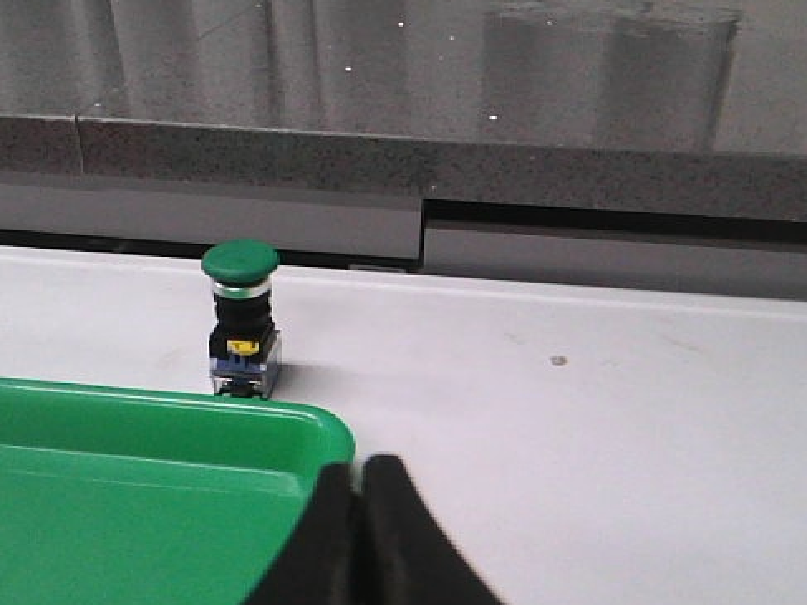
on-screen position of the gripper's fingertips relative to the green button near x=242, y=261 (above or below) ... Below
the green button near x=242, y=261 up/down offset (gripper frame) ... Down 5.1 cm
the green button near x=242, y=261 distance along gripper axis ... 28.1 cm
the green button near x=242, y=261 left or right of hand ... Left
